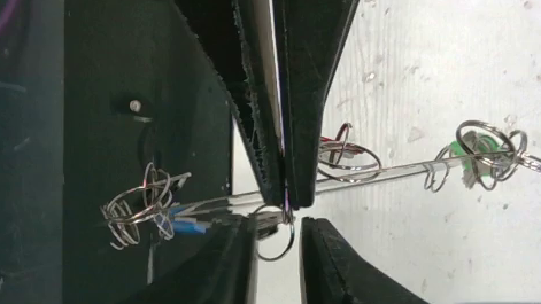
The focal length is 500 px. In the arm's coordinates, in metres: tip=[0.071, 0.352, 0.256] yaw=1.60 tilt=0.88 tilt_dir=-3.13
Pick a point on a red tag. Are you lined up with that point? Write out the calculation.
Red tag: pixel (334, 143)
Where the gripper would land if lowered straight down: (277, 189)
Offset right in the picture ≈ 0.046 m
Offset up in the picture ≈ 0.037 m
Picture right, in the arm's axes = (cos(yaw), sin(yaw)) = (cos(1.60), sin(1.60)) = (-0.029, 1.000)
Picture up, in the arm's axes = (-sin(yaw), cos(yaw)) = (-1.000, -0.029)
Move = offset right · picture right + offset up · picture up = 0.046 · (-0.029, 1.000) + 0.037 · (-1.000, -0.029) = (-0.038, 0.045) m
New position = tip + move = (0.071, 0.352) + (-0.038, 0.045) = (0.033, 0.397) m
Length of the move = √((-0.038)² + 0.045²) = 0.059 m
Lined up (within 0.02 m)? 0.059 ≥ 0.02, so no
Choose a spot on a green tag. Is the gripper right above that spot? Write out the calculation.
Green tag: pixel (473, 153)
Where the gripper would land if lowered straight down: (277, 189)
Offset right in the picture ≈ 0.160 m
Offset up in the picture ≈ 0.029 m
Picture right, in the arm's axes = (cos(yaw), sin(yaw)) = (cos(1.60), sin(1.60)) = (-0.029, 1.000)
Picture up, in the arm's axes = (-sin(yaw), cos(yaw)) = (-1.000, -0.029)
Move = offset right · picture right + offset up · picture up = 0.160 · (-0.029, 1.000) + 0.029 · (-1.000, -0.029) = (-0.034, 0.159) m
New position = tip + move = (0.071, 0.352) + (-0.034, 0.159) = (0.037, 0.511) m
Length of the move = √((-0.034)² + 0.159²) = 0.163 m
Lined up (within 0.02 m)? 0.163 ≥ 0.02, so no
